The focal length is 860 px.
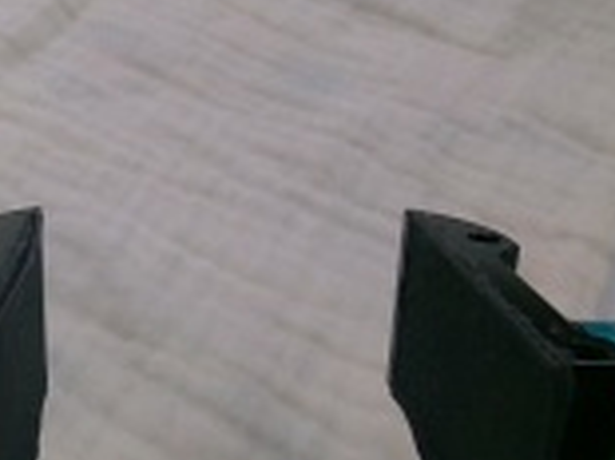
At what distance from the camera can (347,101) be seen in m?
0.220

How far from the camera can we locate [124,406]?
0.486 ft

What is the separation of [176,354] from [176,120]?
6.5cm

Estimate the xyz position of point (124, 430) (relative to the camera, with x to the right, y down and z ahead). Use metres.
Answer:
(-0.032, 0.035, 0.145)

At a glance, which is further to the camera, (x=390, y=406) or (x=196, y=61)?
(x=196, y=61)

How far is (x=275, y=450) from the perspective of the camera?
15.1 cm

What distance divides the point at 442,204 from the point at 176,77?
0.230ft

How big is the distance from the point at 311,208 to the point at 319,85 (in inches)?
1.71

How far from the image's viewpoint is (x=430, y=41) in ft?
0.807

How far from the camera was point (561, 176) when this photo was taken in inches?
8.69

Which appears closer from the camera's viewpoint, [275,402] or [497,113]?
[275,402]

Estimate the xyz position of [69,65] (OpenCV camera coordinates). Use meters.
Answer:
(-0.058, -0.041, 0.205)

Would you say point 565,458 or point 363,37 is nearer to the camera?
point 565,458

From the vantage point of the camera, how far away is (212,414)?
0.499 ft

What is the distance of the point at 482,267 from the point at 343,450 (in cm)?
7.3

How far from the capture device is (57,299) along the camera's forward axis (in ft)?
0.521

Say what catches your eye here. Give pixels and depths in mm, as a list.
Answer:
- fabric (132, 61): 211 mm

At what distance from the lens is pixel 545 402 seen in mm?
77
